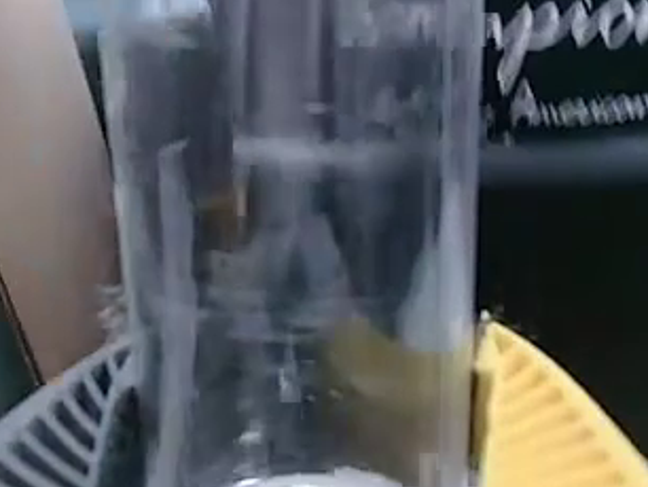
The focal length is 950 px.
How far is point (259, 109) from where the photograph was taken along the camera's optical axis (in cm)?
9.8

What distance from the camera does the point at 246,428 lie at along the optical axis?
0.11 m

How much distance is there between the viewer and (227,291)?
10.4cm

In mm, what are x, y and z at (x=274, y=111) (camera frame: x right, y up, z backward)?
(-5, 14, -98)

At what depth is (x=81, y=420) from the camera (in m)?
0.10

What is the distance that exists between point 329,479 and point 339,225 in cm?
3.0

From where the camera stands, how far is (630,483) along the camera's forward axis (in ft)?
0.32

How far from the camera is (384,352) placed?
10.8cm

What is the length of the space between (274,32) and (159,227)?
0.03m

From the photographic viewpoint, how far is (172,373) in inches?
4.27

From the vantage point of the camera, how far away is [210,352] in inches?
4.20

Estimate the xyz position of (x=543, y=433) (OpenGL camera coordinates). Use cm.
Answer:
(2.3, -2.0, -10.4)
